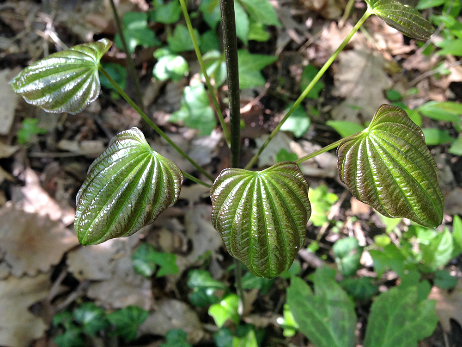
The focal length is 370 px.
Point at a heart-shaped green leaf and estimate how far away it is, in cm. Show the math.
Pixel: (392, 168)
Edge pixels: (364, 129), (434, 226)
Size in the image = √((434 - 364)² + (226 - 129)²) = 120 px
Real size ≈ 5.7 cm
Distance = focal length × real size / size in the image = 370 × 5.7 / 120 = 17.6 cm
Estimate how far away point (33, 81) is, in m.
0.218
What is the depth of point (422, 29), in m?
0.212
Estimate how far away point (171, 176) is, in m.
0.190
